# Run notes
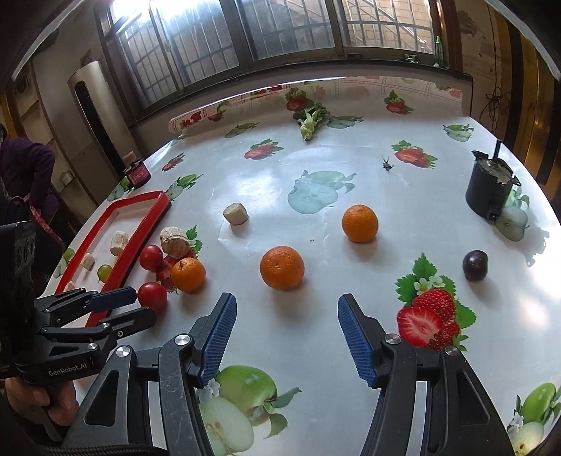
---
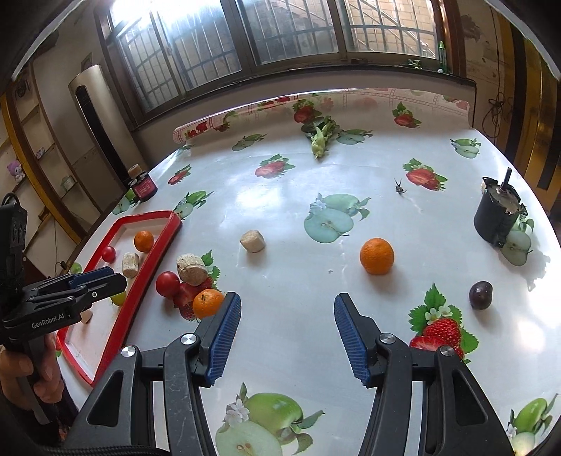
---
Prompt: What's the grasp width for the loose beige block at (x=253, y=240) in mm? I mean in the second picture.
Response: 26mm

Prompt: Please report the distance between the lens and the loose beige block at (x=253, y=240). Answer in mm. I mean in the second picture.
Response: 246mm

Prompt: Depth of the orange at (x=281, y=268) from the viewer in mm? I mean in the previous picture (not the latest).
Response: 166mm

